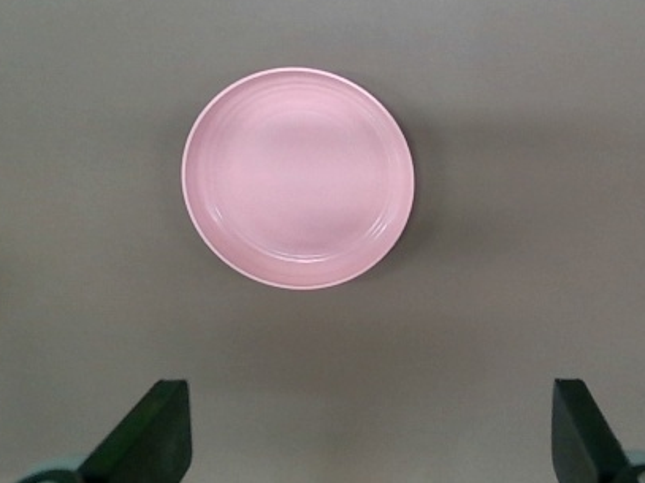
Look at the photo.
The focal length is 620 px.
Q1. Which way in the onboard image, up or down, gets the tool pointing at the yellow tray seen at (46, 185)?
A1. Yellow tray not found

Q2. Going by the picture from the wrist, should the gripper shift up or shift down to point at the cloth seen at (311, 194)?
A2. Not visible

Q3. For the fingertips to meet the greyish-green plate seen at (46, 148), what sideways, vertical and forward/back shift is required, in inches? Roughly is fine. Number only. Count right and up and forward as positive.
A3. Can't see any greyish-green plate

